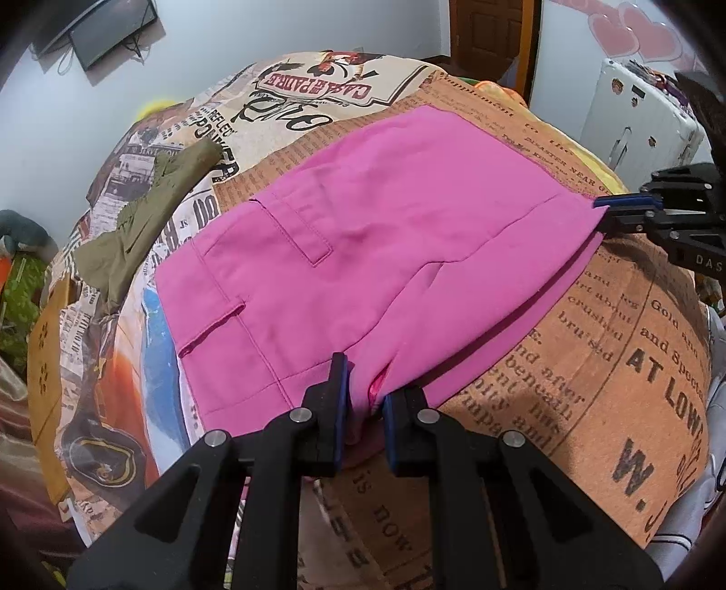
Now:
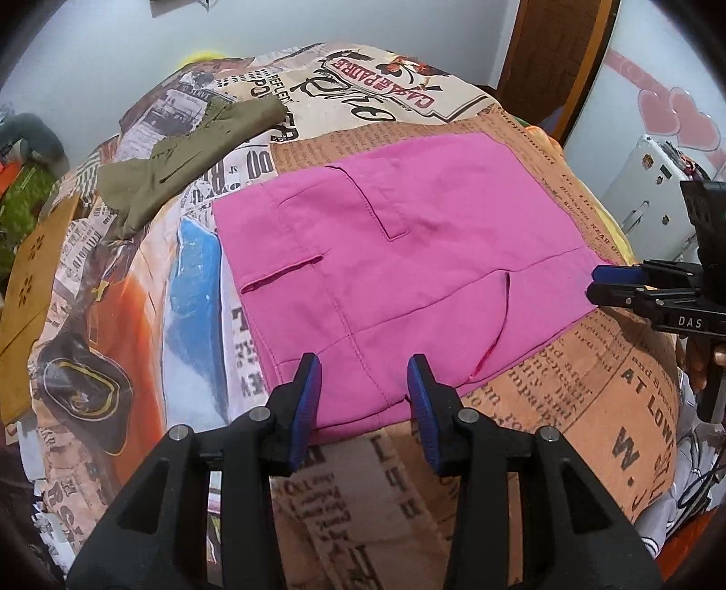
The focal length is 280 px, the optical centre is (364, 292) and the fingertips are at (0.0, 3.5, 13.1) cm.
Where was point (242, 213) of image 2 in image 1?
[177, 275]
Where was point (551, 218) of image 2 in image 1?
[515, 175]
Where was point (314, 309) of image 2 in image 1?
[242, 362]
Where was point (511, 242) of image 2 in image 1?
[462, 221]
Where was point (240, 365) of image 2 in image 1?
[196, 426]
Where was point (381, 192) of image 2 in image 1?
[298, 214]
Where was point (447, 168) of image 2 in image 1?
[384, 157]
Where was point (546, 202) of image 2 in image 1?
[509, 159]
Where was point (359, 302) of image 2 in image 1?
[286, 344]
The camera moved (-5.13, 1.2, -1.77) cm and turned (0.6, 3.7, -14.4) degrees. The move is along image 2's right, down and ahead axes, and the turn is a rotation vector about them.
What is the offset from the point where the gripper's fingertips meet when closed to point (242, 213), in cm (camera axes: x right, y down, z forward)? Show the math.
In image 1: (177, 275)
Lens distortion: too large to triangulate
Depth ≈ 17.2 cm
Right of the camera ≈ -8.3 cm
Down from the camera ≈ -5.4 cm
Offset = (right, down, depth) - fingertips = (-8.3, -5.4, 17.2) - (0.0, 3.5, 13.1) = (-8.3, -8.9, 4.1) cm
Would the fingertips close on that exact spot? no
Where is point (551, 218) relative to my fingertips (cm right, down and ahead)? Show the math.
In image 1: (515, 175)
Lens distortion: too large to triangulate
Depth ≈ 22.1 cm
Right of the camera ≈ 18.3 cm
Down from the camera ≈ -7.2 cm
Offset = (right, down, depth) - fingertips = (18.3, -7.2, 22.1) - (0.0, 3.5, 13.1) = (18.3, -10.7, 9.0) cm
Would the fingertips close on that exact spot? no
